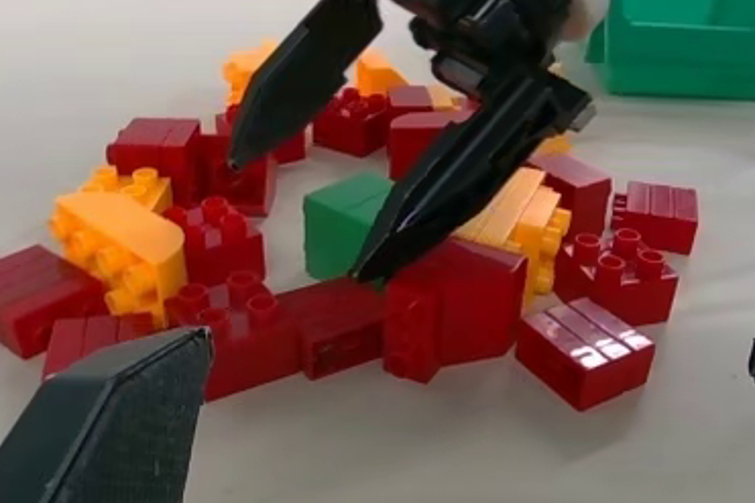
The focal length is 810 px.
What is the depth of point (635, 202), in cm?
32.4
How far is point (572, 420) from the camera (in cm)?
23.8
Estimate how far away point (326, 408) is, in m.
0.237
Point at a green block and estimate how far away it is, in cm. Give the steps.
Position in the image: (349, 222)
Endpoints: (309, 274), (357, 173)
Size in pixels = sqrt((357 - 309)^2 + (274 - 173)^2) = 112 px
Real size: about 4.2 cm
Distance = focal length * real size / size in pixels = 810 * 4.2 / 112 = 30.4 cm
